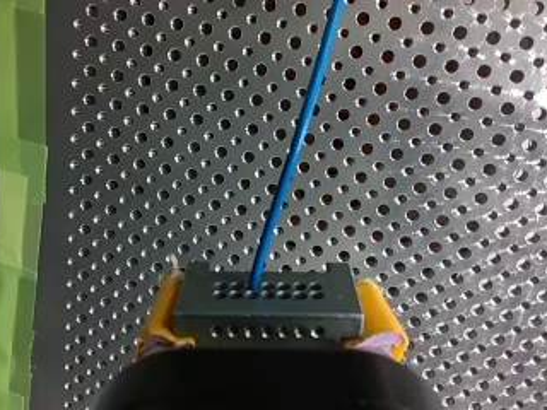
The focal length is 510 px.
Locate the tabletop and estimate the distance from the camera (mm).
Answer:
[452,171], 348 mm

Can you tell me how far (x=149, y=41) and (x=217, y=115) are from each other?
6.7 centimetres

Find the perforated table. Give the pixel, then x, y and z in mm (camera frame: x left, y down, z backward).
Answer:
(496, 257), at (-156, 37, -364)

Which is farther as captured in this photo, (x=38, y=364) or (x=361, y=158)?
(x=38, y=364)

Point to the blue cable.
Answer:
(294, 146)

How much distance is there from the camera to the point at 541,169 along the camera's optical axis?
0.340 m

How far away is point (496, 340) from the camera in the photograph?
38.0cm

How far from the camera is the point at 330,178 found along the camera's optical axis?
14.22 inches

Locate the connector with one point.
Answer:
(269,299)

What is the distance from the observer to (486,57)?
32.6 centimetres

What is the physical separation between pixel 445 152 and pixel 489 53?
2.57 inches

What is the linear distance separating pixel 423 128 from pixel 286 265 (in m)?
0.138

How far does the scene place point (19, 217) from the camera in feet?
1.329

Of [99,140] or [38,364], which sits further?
[38,364]

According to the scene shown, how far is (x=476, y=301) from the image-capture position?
1.218 ft

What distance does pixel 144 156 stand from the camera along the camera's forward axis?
1.233 feet

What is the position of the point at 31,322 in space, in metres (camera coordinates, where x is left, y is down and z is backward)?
(0.205, 0.099, -0.432)

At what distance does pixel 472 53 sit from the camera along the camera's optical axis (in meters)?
0.332

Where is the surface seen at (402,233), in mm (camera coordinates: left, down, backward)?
(-91, 20, -364)

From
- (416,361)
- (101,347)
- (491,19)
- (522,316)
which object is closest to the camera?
(491,19)

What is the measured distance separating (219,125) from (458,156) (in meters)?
0.163
